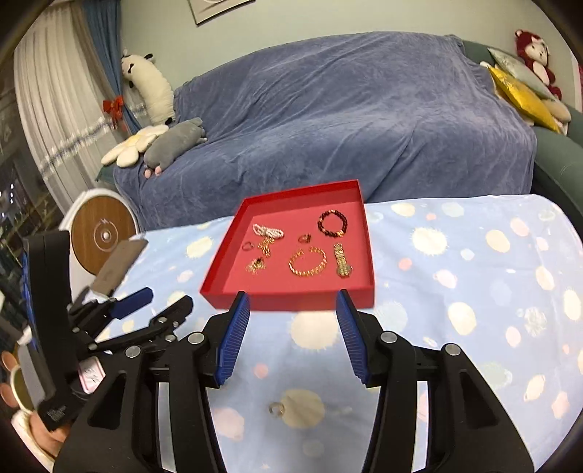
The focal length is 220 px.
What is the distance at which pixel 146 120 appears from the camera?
1.477 m

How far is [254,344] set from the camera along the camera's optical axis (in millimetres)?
269

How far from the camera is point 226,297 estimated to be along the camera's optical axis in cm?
29.2

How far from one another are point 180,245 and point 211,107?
122.0cm

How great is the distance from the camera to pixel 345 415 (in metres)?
0.175

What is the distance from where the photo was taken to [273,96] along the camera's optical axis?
104.1 centimetres

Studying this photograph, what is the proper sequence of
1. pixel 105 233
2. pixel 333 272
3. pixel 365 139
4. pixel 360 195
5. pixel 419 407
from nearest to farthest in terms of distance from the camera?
pixel 419 407
pixel 333 272
pixel 360 195
pixel 365 139
pixel 105 233

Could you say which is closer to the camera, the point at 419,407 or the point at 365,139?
the point at 419,407

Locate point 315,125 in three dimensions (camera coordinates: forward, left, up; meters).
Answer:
(0.868, -0.097, 0.468)

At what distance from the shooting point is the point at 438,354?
0.064 metres

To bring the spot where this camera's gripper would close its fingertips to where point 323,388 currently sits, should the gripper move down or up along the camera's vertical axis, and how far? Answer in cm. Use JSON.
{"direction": "down", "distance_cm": 13.4}

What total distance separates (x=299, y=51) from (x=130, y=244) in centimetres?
133.5

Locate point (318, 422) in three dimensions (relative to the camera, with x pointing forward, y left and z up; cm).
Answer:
(17.6, -2.8, -19.8)

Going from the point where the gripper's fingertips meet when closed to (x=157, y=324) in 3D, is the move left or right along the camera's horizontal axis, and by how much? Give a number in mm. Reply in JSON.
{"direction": "left", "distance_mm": 101}

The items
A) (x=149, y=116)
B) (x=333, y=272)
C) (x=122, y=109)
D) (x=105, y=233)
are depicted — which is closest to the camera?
(x=333, y=272)

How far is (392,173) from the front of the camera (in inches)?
29.33

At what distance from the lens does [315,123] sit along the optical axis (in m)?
0.899

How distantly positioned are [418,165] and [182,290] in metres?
0.829

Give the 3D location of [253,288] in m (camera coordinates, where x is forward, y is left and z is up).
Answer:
(0.343, 0.061, -0.083)

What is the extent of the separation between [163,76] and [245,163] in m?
1.405

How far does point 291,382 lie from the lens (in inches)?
8.64

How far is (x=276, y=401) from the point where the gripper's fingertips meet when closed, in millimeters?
171

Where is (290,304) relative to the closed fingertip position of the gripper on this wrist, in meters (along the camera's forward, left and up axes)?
(0.148, 0.003, -0.051)

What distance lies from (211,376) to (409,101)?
3.917 ft

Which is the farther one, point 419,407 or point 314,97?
point 314,97

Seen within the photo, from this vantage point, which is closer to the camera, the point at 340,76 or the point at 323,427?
the point at 323,427

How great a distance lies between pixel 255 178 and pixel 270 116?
450mm
